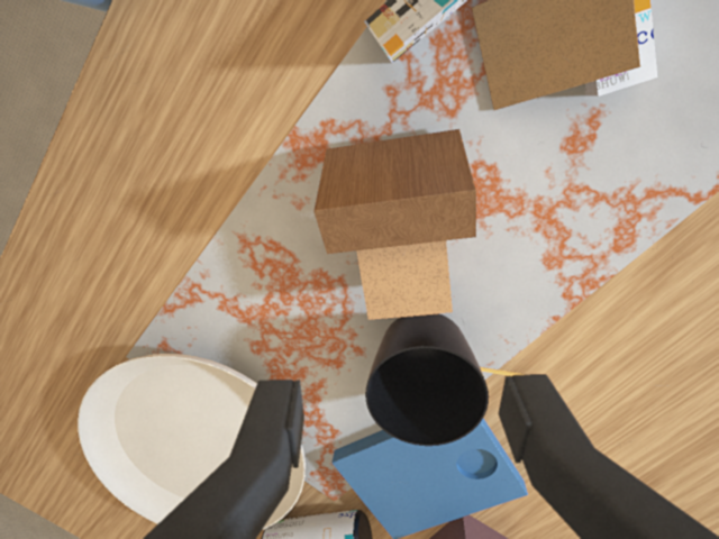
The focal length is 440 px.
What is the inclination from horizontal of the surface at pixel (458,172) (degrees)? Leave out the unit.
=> 69
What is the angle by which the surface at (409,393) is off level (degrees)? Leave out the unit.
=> 82
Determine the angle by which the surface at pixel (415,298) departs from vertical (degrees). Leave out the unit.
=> 90
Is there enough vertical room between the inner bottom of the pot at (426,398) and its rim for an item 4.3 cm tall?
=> Yes.
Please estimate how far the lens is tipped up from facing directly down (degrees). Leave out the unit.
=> 23
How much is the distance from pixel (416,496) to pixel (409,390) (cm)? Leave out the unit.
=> 14.3
